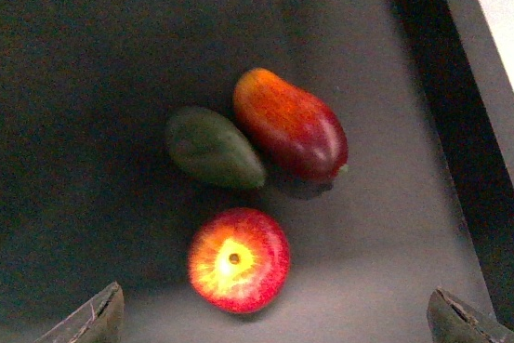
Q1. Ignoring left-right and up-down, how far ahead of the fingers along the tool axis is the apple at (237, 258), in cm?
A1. 12.9 centimeters

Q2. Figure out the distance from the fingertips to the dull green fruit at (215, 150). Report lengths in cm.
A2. 21.7 centimeters

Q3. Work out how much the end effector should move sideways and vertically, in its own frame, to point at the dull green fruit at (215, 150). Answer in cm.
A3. 3.3 centimeters to the left, 3.5 centimeters down

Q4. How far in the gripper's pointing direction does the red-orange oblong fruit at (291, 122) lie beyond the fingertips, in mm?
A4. 221 millimeters

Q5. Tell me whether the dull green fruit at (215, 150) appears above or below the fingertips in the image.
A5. above

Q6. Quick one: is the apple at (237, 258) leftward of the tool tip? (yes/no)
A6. yes

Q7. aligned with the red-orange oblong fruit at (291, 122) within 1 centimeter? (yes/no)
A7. no

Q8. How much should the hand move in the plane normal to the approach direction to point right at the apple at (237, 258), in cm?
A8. 1.3 centimeters to the left, 8.3 centimeters down

